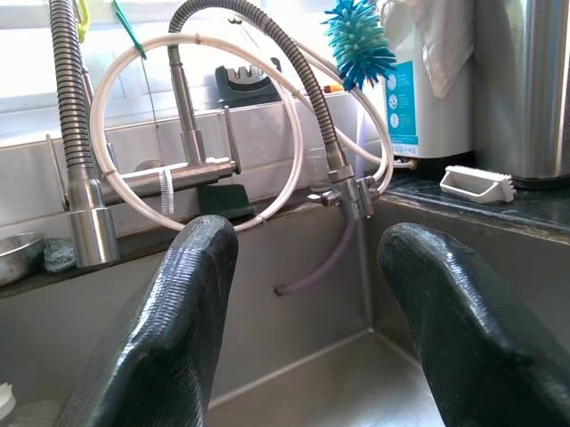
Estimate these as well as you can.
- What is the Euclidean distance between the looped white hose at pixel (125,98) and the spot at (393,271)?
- 42.1 centimeters
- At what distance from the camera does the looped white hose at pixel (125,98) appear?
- 42.6 centimeters
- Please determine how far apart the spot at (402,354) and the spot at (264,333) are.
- 18.9 centimeters
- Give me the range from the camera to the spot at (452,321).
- 6.7 centimeters
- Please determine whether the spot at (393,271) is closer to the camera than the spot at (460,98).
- yes
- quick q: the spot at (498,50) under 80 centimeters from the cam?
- yes
